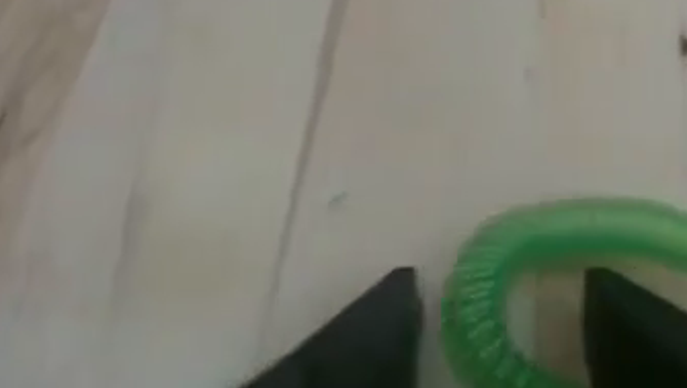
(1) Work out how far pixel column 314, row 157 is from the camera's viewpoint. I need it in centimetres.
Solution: approx. 10.3cm
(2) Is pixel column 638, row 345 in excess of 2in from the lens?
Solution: yes
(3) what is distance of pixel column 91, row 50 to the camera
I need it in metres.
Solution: approx. 0.118m
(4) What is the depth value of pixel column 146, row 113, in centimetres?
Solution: approx. 10.7cm
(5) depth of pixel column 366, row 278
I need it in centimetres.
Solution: approx. 9.6cm
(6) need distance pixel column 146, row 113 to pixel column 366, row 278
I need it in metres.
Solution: approx. 0.042m
